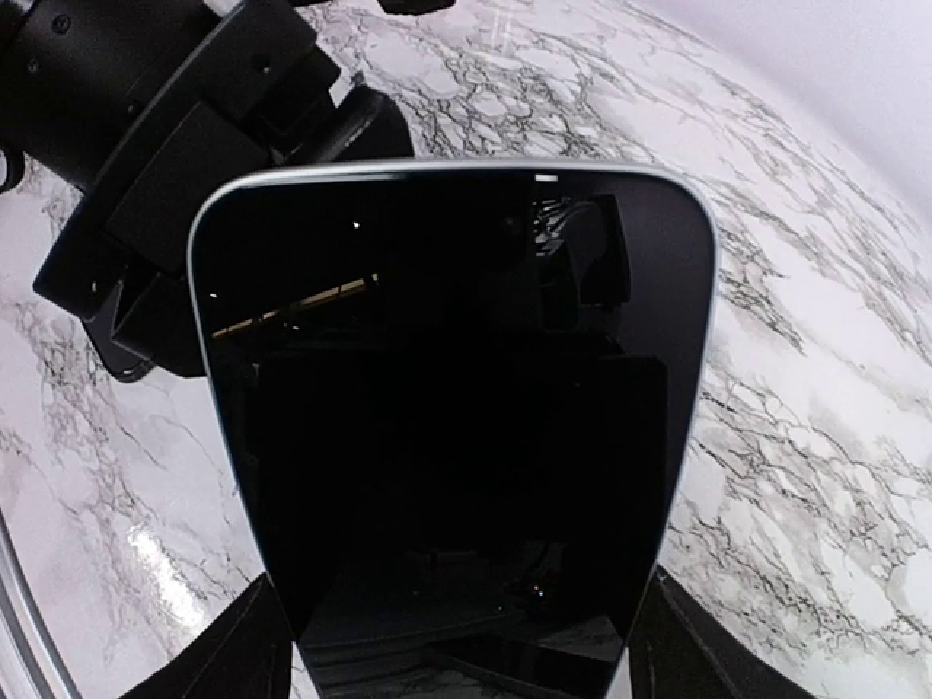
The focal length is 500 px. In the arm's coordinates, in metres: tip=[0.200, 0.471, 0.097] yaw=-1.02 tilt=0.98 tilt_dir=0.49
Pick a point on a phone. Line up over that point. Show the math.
Phone: pixel (450, 364)
Spot straight below the gripper: (459, 599)
Error right in the picture ~ -0.006 m
Error up in the picture ~ 0.029 m
Picture right, in the arm's axes = (cos(yaw), sin(yaw)) = (cos(-1.02), sin(-1.02)) = (0.523, -0.852)
Picture up, in the arm's axes = (-sin(yaw), cos(yaw)) = (0.852, 0.523)
Move = error right * picture right + error up * picture up = -0.006 * (0.523, -0.852) + 0.029 * (0.852, 0.523) = (0.022, 0.020) m
New position = tip + move = (0.200, 0.471) + (0.022, 0.020) = (0.222, 0.491) m
Length of the move = sqrt(0.022**2 + 0.020**2) = 0.030 m
Lined up before the move (within 0.02 m)? 0.030 >= 0.02, so no
